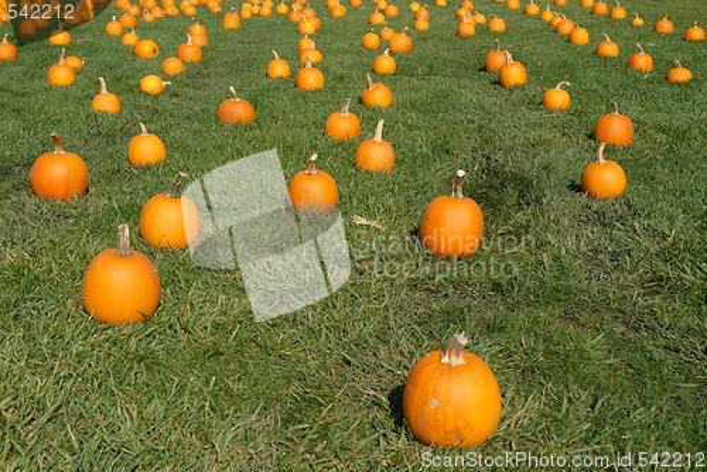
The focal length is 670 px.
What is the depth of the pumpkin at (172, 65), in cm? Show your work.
Endpoints: (161, 66), (184, 66)
Real size ~ 35.5 cm
Size in pixels = 184 - 161 = 23 px
Depth = focal length * real size / size in pixels = 670 * 35.5 / 23 = 1034.1 cm
